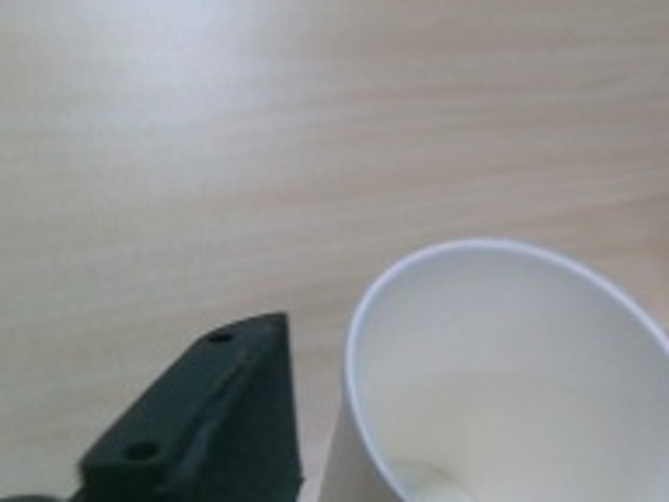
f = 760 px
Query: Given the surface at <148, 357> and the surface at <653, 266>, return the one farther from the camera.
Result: surface at <653, 266>
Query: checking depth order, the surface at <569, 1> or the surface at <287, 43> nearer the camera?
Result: surface at <287, 43>
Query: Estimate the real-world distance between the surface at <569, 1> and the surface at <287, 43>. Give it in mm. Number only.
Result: 196
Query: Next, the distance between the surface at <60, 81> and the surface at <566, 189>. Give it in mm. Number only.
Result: 198
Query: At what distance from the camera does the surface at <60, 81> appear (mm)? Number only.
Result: 284
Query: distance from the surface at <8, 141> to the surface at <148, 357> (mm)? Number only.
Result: 88
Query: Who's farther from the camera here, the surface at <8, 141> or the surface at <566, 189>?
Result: surface at <566, 189>
